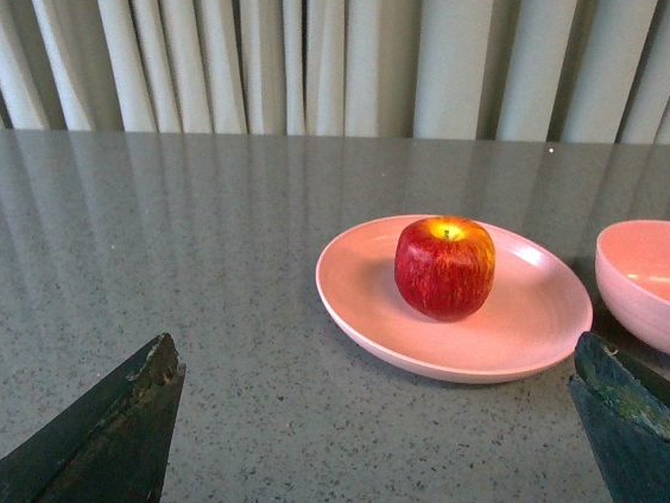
The horizontal offset in the image from the tool tip to the plate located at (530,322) is 14 centimeters to the right.
To bring the tool in line with the apple, nudge it right.
The gap between the jaw tips and the bowl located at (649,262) is about 37 centimeters.
From the viewpoint of this photo, the plate is 34 centimeters away.
